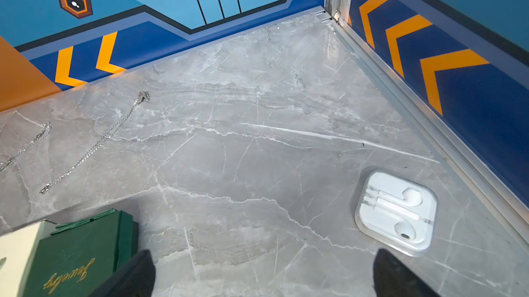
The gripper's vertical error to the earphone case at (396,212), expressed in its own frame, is 6 cm down.
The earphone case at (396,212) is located 16 cm from the end effector's fingertips.
